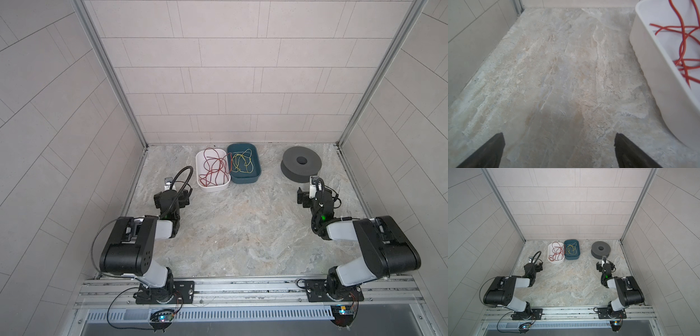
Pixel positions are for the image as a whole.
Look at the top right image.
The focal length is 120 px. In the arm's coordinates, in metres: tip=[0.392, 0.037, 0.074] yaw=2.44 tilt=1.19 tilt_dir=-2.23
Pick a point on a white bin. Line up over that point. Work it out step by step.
White bin: pixel (649, 62)
Going straight down, the gripper lands at: (563, 154)
Error right in the image ≈ 0.129 m
Error up in the image ≈ 0.093 m
Image right, in the arm's axes = (cos(yaw), sin(yaw)) = (cos(2.44), sin(2.44)) = (-0.764, 0.645)
Image up, in the arm's axes = (-sin(yaw), cos(yaw)) = (-0.645, -0.764)
Move = error right × image right + error up × image up = 0.129 × (-0.764, 0.645) + 0.093 × (-0.645, -0.764) = (-0.159, 0.012) m
Target = tip + move = (0.392, 0.037) + (-0.159, 0.012) = (0.233, 0.049) m
Length of the move = √((-0.159)² + 0.012²) = 0.159 m
Lined up already (within 0.02 m)? 0.159 ≥ 0.02, so no
